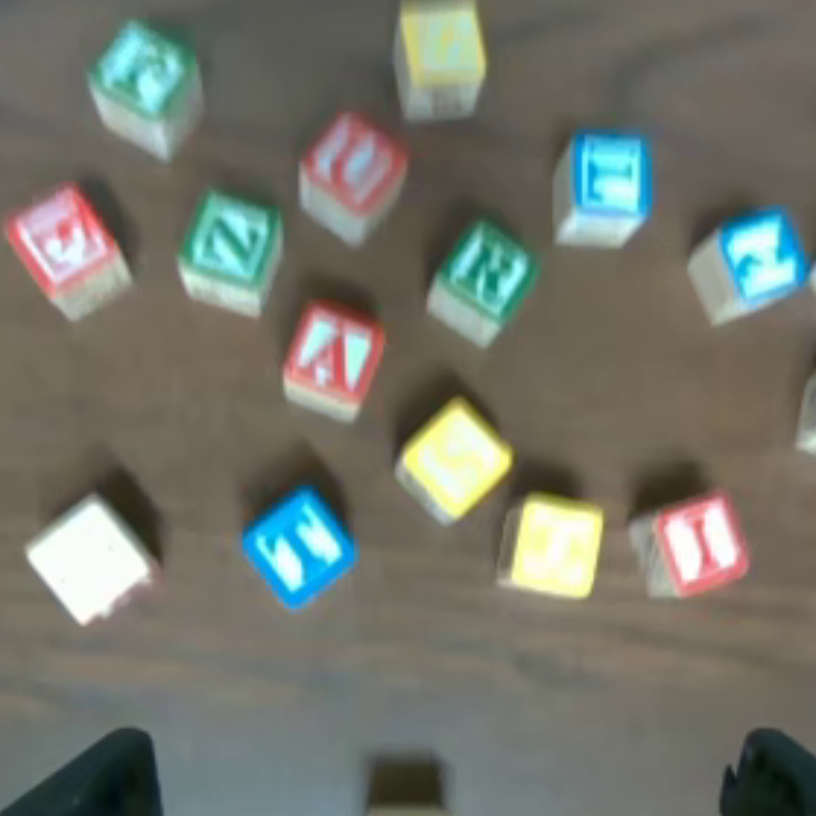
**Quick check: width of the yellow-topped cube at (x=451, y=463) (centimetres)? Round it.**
3 centimetres

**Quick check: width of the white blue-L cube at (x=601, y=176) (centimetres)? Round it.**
4 centimetres

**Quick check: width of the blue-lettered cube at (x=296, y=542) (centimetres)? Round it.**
3 centimetres

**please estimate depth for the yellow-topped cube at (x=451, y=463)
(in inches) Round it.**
13 inches

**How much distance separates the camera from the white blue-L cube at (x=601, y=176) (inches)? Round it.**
14 inches

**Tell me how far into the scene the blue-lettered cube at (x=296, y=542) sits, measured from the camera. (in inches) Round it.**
13 inches

